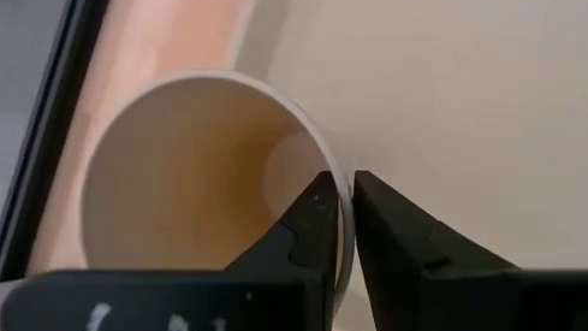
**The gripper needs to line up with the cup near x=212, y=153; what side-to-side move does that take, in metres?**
0.050 metres to the left

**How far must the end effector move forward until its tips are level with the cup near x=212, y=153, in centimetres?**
4.7 centimetres

